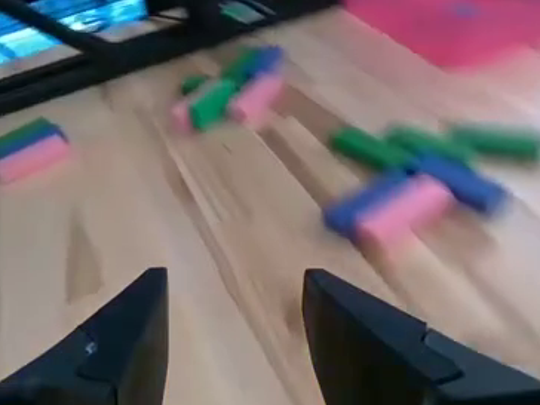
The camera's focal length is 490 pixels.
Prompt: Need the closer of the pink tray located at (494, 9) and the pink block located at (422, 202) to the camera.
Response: The pink block, by the look of it.

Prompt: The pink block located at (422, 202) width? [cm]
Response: I'd say 2.7 cm.

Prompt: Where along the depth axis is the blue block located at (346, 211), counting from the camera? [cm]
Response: Somewhere near 36.2 cm.

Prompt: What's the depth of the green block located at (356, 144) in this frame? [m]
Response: 0.421 m or so.

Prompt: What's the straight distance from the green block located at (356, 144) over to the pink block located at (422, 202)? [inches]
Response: Straight line: 3.4 in.

